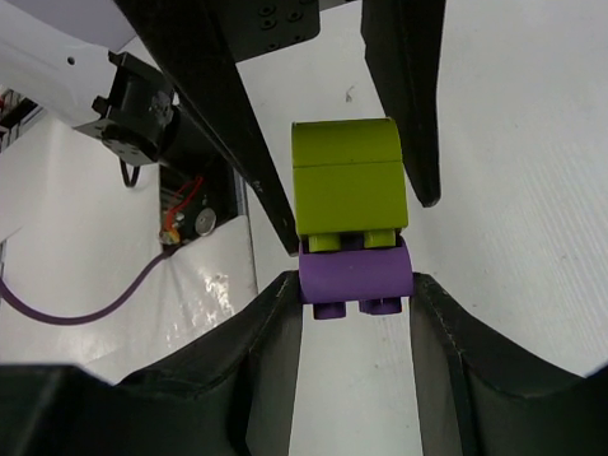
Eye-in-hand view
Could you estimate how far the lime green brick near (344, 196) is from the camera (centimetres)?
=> around 14.1 cm
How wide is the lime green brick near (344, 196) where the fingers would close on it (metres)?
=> around 0.019 m
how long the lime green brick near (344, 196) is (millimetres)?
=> around 31 mm
